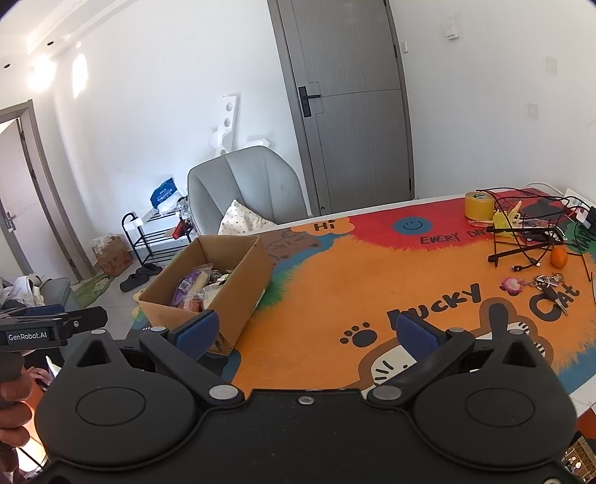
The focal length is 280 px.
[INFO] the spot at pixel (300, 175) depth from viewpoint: 2.12 metres
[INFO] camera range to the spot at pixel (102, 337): 0.07 metres
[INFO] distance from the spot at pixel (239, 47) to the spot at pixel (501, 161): 1.83 metres
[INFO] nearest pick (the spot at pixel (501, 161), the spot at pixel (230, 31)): the spot at pixel (501, 161)
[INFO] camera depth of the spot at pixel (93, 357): 0.06 metres
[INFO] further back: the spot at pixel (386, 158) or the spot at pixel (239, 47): the spot at pixel (386, 158)
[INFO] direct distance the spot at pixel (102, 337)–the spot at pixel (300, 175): 2.13 metres
